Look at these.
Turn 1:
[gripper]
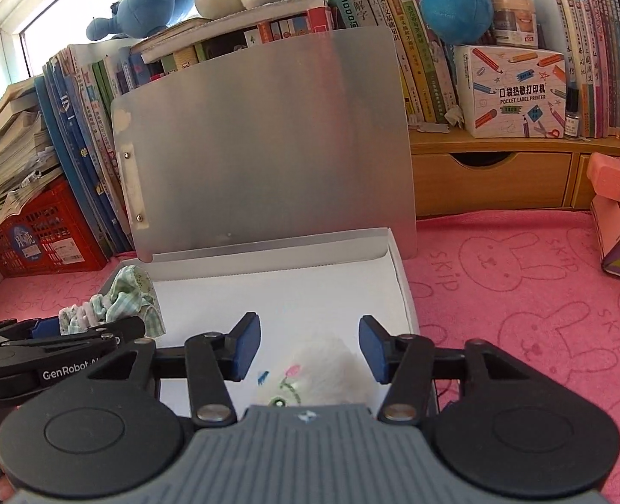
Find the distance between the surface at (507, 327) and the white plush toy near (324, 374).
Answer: 15.0 cm.
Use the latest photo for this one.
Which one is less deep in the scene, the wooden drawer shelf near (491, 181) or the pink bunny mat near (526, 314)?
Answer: The pink bunny mat.
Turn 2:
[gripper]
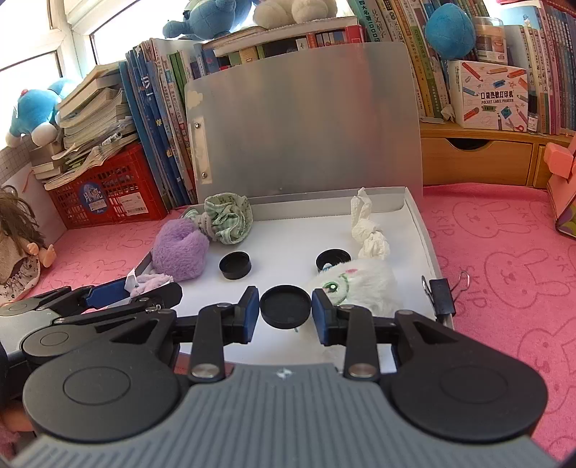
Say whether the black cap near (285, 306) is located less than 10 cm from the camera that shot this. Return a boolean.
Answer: False
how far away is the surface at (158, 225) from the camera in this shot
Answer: 42.6 cm.
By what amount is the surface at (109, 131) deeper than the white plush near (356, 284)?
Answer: 15.1 cm.
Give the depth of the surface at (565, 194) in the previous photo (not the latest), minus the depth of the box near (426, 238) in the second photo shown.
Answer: 6.7 cm.
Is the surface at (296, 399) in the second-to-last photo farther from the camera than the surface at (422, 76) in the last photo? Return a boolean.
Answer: False
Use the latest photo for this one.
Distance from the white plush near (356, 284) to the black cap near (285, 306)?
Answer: 6.5 cm.
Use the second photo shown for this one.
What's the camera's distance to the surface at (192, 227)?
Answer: 29.9 cm.
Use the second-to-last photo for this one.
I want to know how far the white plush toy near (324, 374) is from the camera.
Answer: 16.9 cm.
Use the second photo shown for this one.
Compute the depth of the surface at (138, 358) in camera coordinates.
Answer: 5.5 cm.
